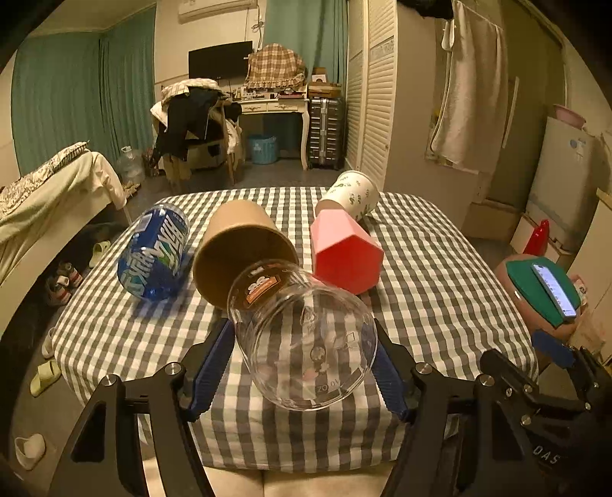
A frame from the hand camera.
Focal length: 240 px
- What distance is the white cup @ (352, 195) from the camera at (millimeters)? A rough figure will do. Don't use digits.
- two hundred eighty-five millimetres
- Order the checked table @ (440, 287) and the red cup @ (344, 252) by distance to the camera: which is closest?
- the red cup
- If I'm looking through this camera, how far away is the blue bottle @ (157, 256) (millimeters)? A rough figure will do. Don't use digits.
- one hundred eighty-four millimetres
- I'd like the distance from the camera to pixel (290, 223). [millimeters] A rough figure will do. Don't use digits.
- three hundred twenty-nine millimetres
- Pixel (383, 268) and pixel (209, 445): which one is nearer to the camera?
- pixel (209, 445)
